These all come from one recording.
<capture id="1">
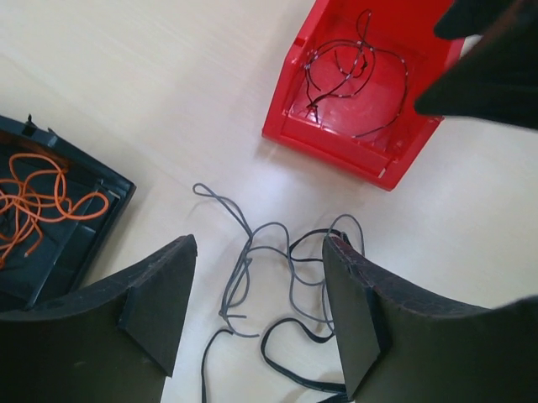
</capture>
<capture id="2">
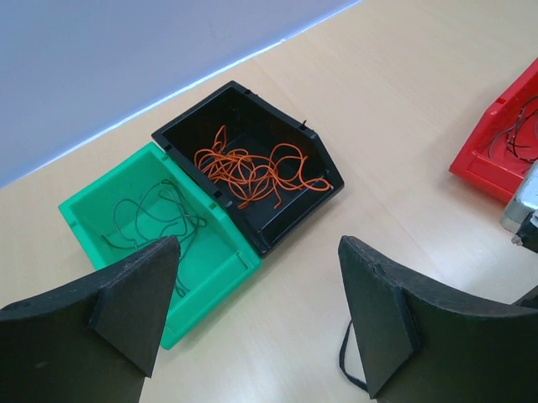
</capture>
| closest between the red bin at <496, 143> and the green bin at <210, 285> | the green bin |
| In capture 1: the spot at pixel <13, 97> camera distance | 29.0 cm |
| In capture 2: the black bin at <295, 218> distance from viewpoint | 33.2 cm |
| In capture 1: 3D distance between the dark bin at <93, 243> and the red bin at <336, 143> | 19.7 cm |
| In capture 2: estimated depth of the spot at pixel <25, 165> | 49.1 cm |
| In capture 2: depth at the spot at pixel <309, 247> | 35.5 cm |
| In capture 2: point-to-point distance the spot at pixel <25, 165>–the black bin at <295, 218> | 43.1 cm |
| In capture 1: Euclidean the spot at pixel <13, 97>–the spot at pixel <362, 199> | 32.5 cm |
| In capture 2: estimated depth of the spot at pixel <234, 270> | 31.6 cm |
